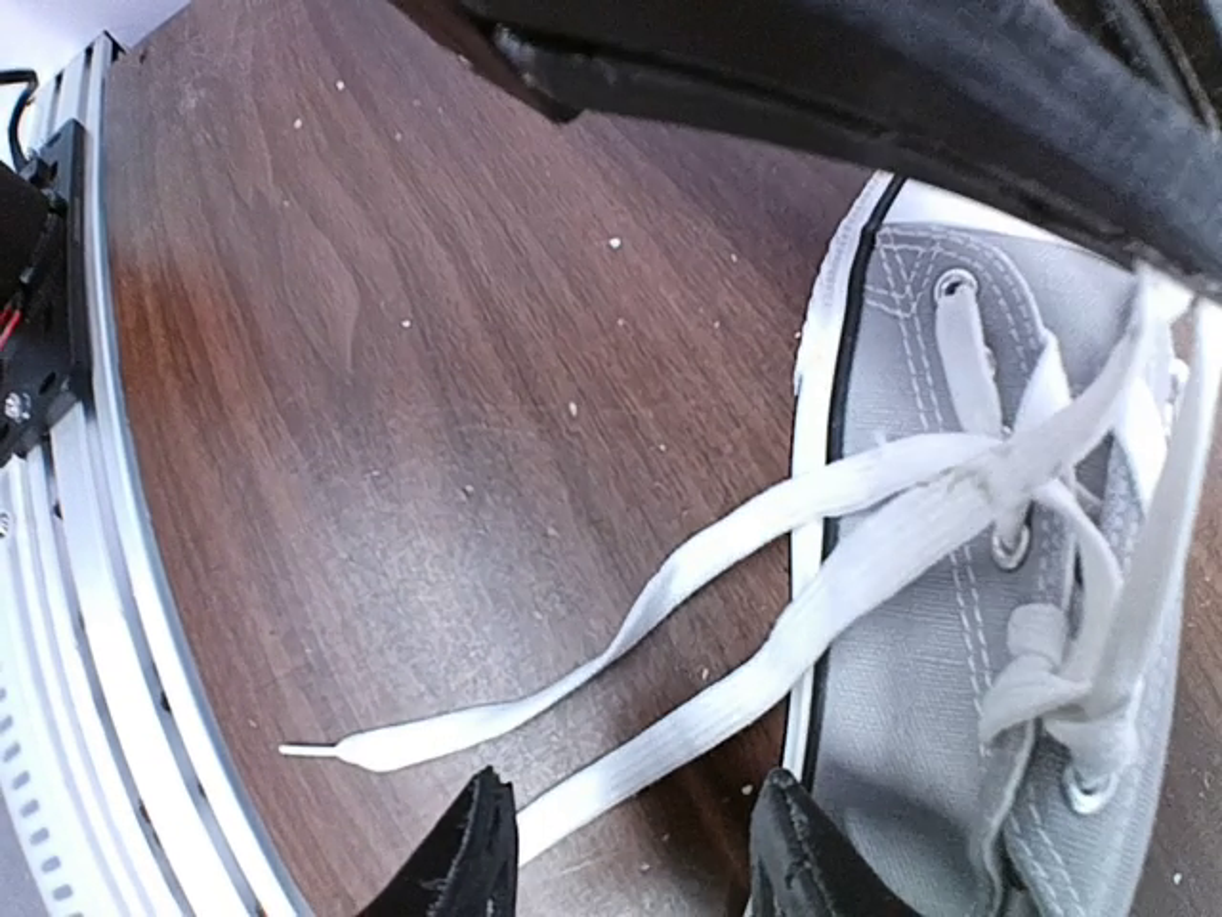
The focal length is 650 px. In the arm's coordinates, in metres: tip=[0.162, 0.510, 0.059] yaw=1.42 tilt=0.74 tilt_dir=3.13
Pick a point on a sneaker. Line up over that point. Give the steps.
Sneaker: pixel (986, 505)
Spot straight below the gripper: (655, 761)
Error right in the image ~ 0.061 m
Error up in the image ~ 0.045 m
Image right, in the arm's axes = (cos(yaw), sin(yaw)) = (cos(1.42), sin(1.42)) = (0.150, 0.989)
Image up, in the arm's axes = (-sin(yaw), cos(yaw)) = (-0.989, 0.150)
Move = error right * image right + error up * image up = 0.061 * (0.150, 0.989) + 0.045 * (-0.989, 0.150) = (-0.035, 0.067) m
Target = tip + move = (0.162, 0.510) + (-0.035, 0.067) = (0.127, 0.577) m
Distance to move = sqrt((-0.035)**2 + 0.067**2) = 0.076 m
Lined up already (within 0.02 m)? 0.076 >= 0.02, so no
